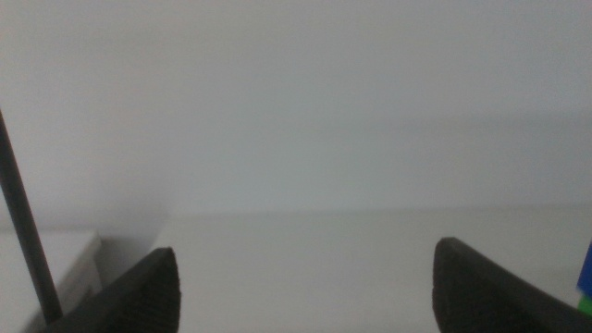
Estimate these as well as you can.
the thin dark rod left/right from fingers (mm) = left: 305
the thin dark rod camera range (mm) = 449
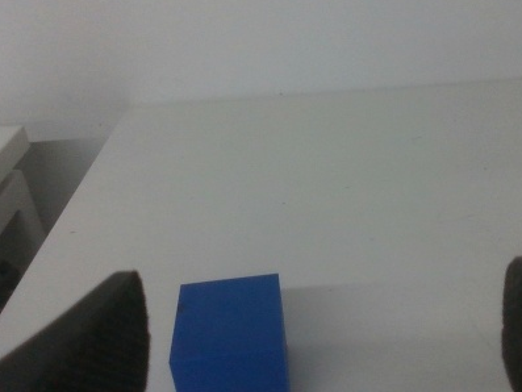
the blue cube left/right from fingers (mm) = left: 40
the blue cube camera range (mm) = 272
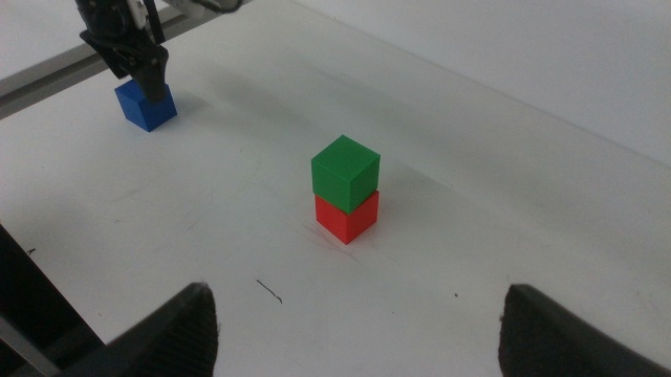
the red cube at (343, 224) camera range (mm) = 505
